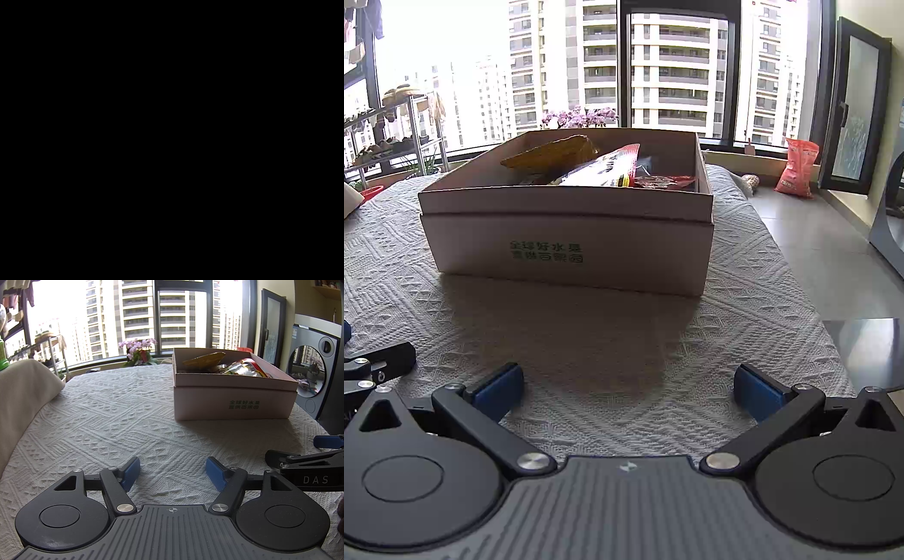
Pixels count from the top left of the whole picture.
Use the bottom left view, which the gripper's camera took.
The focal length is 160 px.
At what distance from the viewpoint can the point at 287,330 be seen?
1176 mm

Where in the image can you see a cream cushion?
(24,396)

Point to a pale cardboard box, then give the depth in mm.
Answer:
(234, 401), 202 mm

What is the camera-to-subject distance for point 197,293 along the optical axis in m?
1.535

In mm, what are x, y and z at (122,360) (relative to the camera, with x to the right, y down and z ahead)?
(-629, -769, 1852)

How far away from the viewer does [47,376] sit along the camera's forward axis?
9.44 inches

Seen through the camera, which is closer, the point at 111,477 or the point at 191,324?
the point at 111,477

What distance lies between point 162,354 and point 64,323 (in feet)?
4.824

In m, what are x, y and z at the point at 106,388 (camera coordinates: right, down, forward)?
(-0.142, -0.074, 0.322)

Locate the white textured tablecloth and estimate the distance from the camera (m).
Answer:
(120, 418), 0.230 m

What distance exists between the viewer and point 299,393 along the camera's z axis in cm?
122.4

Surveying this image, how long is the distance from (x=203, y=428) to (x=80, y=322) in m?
2.267

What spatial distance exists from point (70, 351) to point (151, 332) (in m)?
1.146

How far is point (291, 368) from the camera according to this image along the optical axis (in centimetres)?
131.2

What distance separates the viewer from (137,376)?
1.216 feet

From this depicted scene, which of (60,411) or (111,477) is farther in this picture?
(60,411)

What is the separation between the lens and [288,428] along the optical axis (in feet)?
0.661

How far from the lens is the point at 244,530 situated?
4.5 cm

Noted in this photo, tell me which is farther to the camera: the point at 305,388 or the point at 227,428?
the point at 305,388

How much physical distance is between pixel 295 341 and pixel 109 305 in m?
2.191
